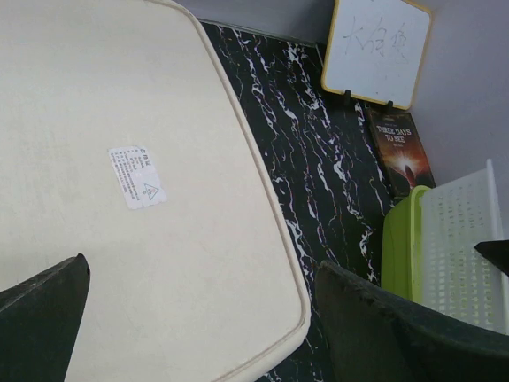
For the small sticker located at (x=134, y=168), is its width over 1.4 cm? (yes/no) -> Yes.
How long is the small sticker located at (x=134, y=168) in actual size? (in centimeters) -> Estimated 4.6 cm.
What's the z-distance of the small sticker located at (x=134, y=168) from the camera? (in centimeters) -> Roughly 27.6 cm.
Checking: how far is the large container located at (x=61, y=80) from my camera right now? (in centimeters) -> Somewhere near 27.0 cm.
